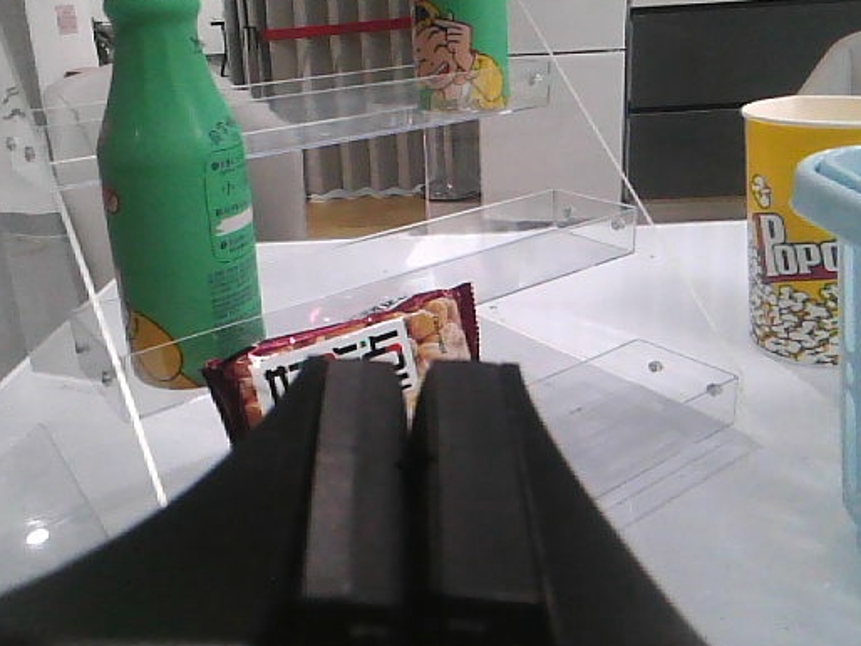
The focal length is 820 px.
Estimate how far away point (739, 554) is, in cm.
40.6
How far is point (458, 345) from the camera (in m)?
0.412
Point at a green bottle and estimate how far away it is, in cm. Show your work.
Pixel: (171, 148)
Opposite edges: (98, 166), (241, 145)
Span in pixels = sqrt((241 - 98)^2 + (166 - 145)^2) = 145 px
Actual span ≈ 6.2 cm
Distance = focal length * actual span / span in pixels = 820 * 6.2 / 145 = 35.1 cm
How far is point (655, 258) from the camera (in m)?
0.833
